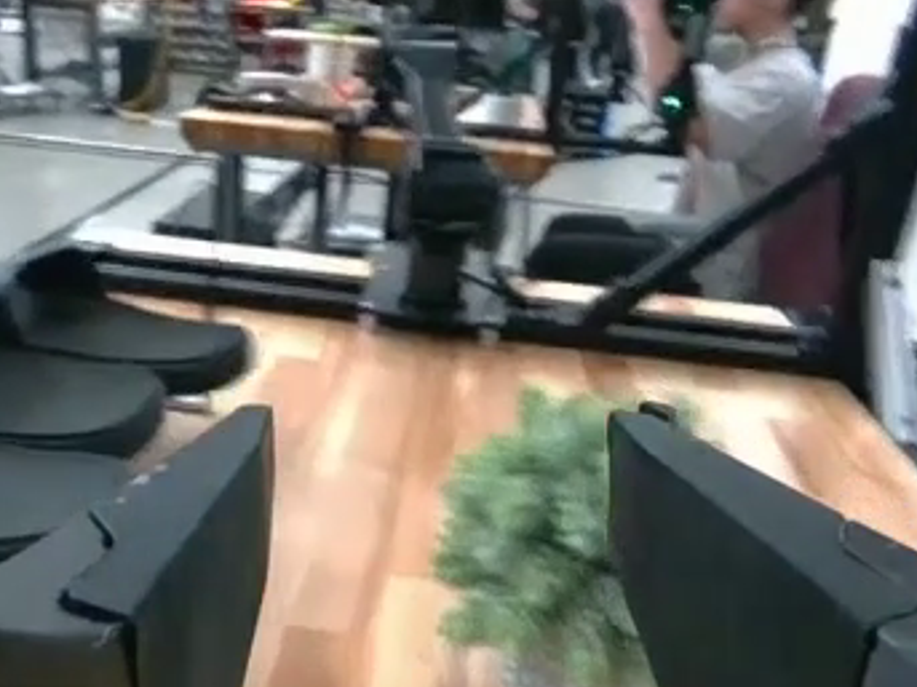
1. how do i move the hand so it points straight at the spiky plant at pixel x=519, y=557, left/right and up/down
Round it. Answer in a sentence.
Centering the claw on the spiky plant at pixel x=519, y=557 means moving it 4cm right and 15cm down.
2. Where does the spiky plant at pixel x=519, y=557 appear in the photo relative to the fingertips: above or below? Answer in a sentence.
The spiky plant at pixel x=519, y=557 appears below the fingertips in the photo.
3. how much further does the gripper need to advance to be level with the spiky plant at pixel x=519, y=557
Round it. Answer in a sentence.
Along the tool axis, the spiky plant at pixel x=519, y=557 sits beyond the tool tip by 18cm.
